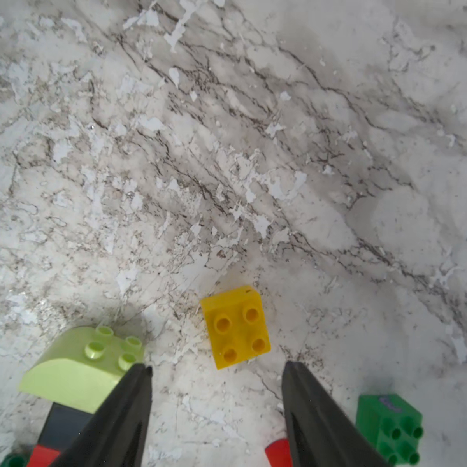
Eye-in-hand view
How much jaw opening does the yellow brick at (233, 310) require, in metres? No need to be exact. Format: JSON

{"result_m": 0.03}

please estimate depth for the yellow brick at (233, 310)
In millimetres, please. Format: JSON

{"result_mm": 140}

